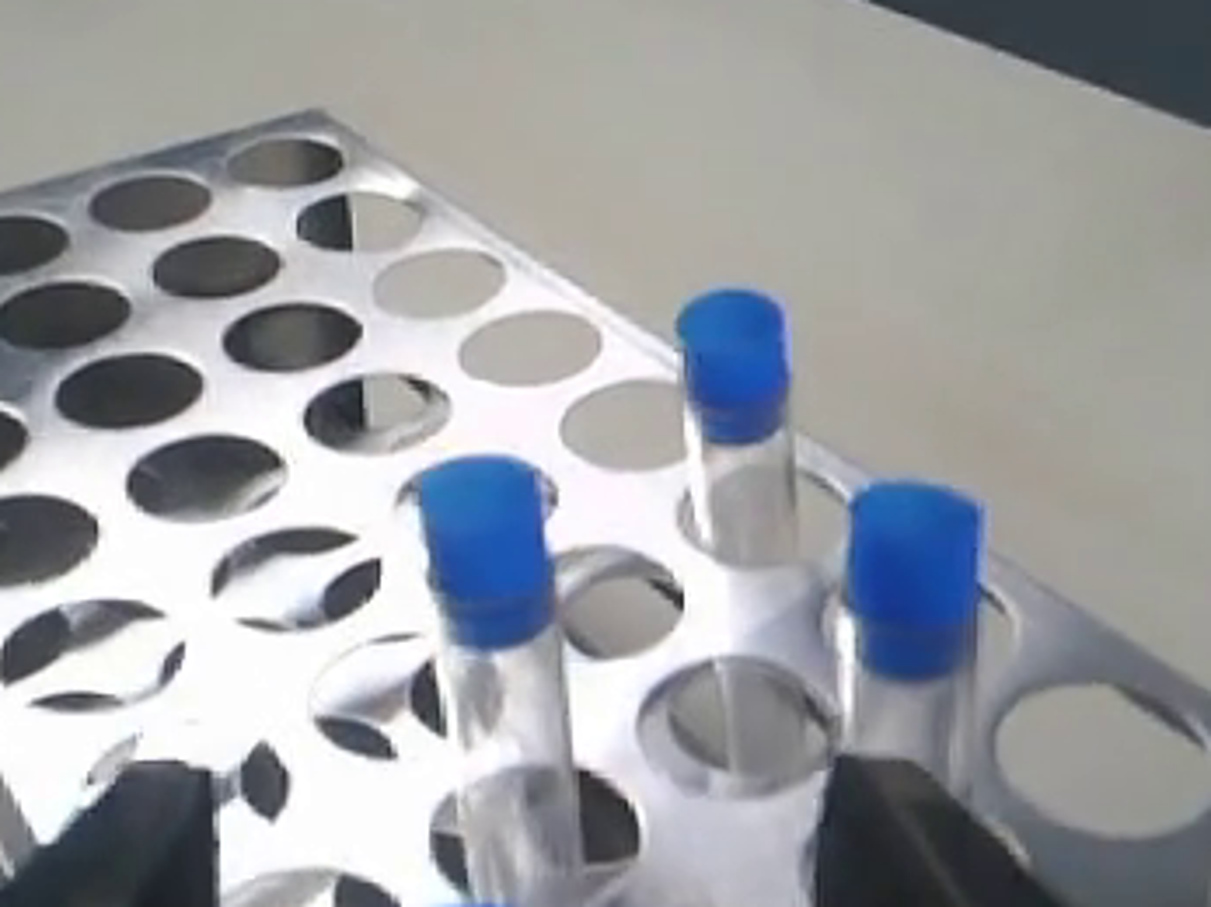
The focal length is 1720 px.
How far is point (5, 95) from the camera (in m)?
0.551
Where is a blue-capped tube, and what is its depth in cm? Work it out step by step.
Pixel: (483, 507)
Edge pixels: (442, 691), (564, 677)
Size in pixels = √((564 − 442)² + (691 − 677)²) = 123 px
Actual size ≈ 1.2 cm
Depth = focal length × actual size / size in pixels = 1720 × 1.2 / 123 = 16.8 cm
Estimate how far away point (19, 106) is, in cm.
54.3
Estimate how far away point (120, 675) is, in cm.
19.6
